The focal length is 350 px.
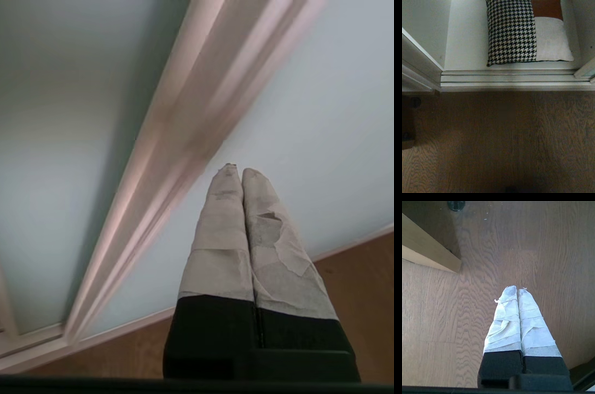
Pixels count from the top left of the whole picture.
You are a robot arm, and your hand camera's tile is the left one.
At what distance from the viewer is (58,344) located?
649 millimetres

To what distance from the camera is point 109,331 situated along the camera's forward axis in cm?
72.4

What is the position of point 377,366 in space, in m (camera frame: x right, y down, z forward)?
(0.504, 0.472, 0.959)

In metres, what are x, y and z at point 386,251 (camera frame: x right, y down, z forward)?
(0.637, 0.181, 1.163)

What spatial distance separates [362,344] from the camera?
0.974 metres

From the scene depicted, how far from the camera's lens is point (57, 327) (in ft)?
2.126

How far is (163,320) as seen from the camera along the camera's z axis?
31.73 inches

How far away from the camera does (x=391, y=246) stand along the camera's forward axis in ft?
3.877

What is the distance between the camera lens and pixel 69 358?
70.3 centimetres

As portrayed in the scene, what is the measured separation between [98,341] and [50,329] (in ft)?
0.400

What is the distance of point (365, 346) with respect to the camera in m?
0.973

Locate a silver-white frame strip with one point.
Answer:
(177, 153)
